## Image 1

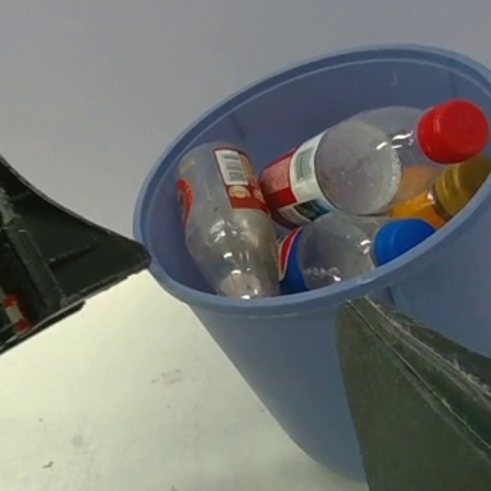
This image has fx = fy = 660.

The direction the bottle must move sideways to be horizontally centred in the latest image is left.
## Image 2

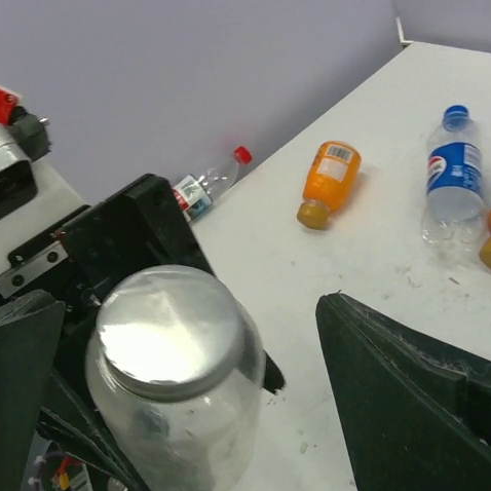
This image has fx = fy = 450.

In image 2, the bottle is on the right.
